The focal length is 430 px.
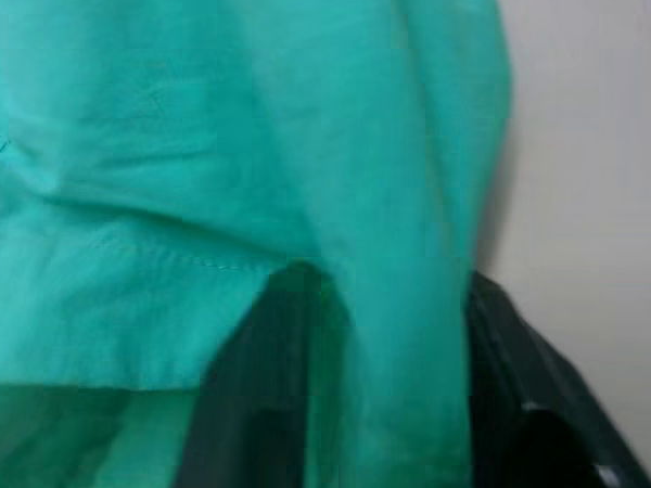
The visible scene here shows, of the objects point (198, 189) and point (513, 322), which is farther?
point (198, 189)

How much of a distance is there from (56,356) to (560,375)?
9.8 cm

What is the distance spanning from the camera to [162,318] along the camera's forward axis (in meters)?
0.093

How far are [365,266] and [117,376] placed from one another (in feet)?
0.201

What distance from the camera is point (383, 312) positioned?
0.068m

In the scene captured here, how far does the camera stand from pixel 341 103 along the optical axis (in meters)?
0.072

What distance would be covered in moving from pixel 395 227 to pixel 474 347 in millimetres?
22

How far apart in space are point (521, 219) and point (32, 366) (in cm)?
11.7

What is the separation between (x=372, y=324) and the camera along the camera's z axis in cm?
6.8

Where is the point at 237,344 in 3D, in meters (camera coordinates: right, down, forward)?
(-0.013, 0.015, 0.065)

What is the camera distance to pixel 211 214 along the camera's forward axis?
9.4cm

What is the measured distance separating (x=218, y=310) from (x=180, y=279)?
0.47 inches

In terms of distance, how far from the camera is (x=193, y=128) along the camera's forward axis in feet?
0.305

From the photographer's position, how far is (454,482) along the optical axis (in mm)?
62

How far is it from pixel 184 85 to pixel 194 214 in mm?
28

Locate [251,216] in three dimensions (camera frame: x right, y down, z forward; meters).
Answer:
(-0.016, -0.006, 0.093)

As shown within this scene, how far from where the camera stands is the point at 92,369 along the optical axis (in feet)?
0.301

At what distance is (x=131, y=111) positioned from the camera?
9.3cm

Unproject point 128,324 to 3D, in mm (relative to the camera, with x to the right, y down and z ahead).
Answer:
(-43, 18, 93)

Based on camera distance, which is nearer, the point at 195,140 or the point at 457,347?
the point at 457,347
